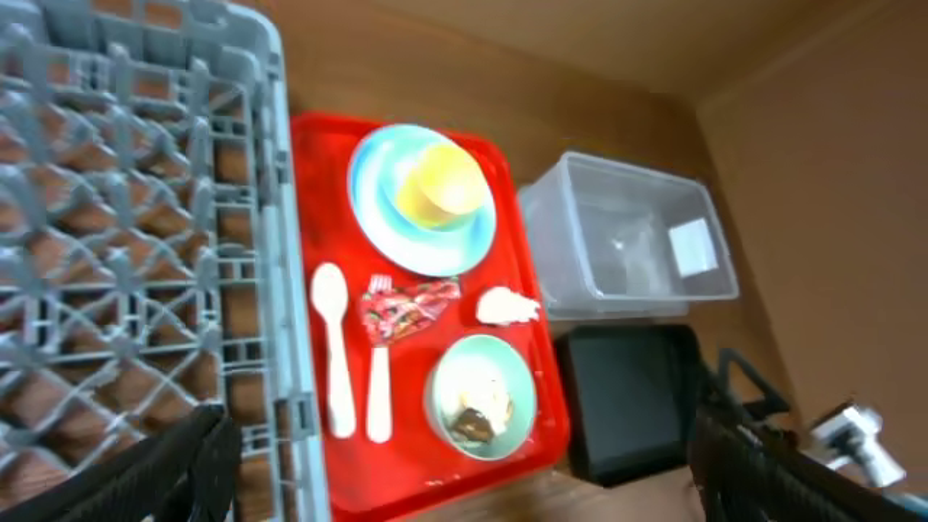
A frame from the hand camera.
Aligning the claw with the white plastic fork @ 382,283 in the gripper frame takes 0.087 meters left and 0.162 meters down.
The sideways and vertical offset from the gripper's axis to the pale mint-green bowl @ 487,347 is 0.023 meters right and 0.234 meters down.
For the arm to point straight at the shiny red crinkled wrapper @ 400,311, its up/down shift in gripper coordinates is 0.185 meters down.
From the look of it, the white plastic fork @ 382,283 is 0.487 meters from the camera.
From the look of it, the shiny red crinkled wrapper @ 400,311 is 0.482 meters from the camera.
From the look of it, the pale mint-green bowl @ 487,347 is 0.508 meters from the camera.
